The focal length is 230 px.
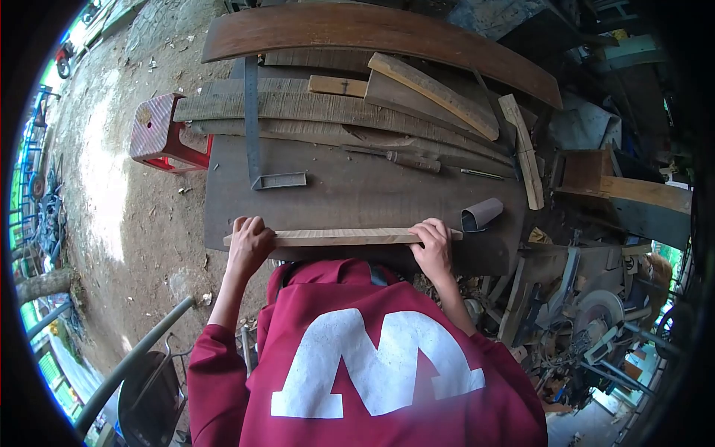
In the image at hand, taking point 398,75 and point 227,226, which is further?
point 227,226

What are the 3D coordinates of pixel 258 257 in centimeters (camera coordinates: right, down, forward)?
(-17.6, 5.8, 36.8)

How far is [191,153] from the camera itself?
2.522ft

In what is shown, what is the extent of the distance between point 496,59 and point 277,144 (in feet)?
1.914

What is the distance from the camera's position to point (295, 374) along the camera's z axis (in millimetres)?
156

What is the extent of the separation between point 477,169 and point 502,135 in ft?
0.355

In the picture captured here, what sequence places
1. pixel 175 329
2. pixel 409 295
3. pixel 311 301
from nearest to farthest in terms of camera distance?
pixel 311 301, pixel 409 295, pixel 175 329

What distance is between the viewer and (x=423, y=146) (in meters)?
0.461

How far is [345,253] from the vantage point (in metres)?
0.500

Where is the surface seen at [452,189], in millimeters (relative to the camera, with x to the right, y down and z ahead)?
(220, -83, 508)

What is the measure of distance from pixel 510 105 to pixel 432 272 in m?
0.455

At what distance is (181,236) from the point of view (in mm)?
1134

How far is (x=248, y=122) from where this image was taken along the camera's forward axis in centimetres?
38.4

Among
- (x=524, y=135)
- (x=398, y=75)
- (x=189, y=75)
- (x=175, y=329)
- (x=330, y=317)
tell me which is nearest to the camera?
(x=330, y=317)

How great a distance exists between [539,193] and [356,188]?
481 millimetres

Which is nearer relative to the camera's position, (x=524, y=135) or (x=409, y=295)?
(x=409, y=295)

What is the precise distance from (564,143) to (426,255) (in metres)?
2.274

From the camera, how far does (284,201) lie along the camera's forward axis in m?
0.454

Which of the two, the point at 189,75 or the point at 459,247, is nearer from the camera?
the point at 459,247

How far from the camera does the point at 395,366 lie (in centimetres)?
18.4

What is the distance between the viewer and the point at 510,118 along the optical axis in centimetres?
43.7

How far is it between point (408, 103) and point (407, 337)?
39.5 cm

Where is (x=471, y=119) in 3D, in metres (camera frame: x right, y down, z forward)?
(0.226, -0.212, 0.389)
